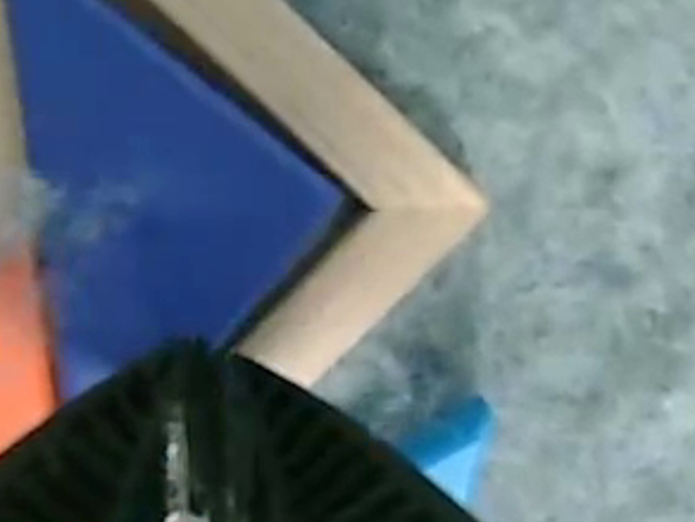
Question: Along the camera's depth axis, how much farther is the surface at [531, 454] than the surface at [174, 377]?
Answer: around 2.9 cm

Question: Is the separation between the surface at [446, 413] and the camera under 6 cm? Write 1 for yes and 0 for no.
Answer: 0

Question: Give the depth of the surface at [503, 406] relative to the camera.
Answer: around 14.1 cm

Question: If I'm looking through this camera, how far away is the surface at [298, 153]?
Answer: around 12.2 cm

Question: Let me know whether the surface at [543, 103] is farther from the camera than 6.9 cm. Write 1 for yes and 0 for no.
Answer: 1

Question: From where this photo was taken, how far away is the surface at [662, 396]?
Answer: around 14.3 cm

